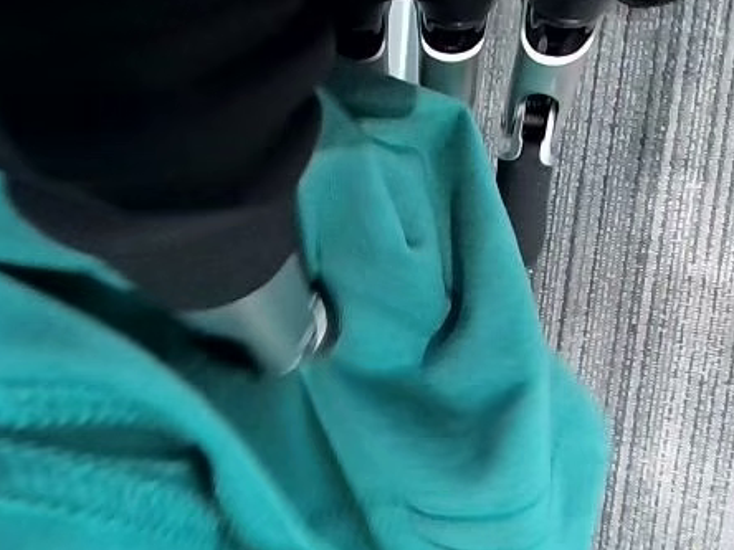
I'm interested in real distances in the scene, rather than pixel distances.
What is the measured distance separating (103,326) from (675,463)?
322 mm

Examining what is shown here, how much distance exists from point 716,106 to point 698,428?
7.03 inches

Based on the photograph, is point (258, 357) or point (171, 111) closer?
point (171, 111)

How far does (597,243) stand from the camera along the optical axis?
30.0 cm

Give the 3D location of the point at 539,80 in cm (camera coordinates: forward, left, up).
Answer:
(10.7, -3.6, 4.1)

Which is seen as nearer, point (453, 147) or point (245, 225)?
point (245, 225)

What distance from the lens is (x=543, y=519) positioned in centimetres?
9.4

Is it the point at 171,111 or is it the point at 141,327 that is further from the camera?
the point at 141,327

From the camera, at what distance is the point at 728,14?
0.267 m

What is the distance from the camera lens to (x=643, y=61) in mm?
284

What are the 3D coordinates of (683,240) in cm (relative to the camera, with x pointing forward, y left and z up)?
(28.4, -17.7, 1.9)

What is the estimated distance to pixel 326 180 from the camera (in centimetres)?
9.1

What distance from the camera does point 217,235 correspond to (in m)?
0.064

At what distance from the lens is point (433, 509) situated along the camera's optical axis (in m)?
0.090

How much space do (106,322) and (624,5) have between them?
317mm

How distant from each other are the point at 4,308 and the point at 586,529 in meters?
0.113

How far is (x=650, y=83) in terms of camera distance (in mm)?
284
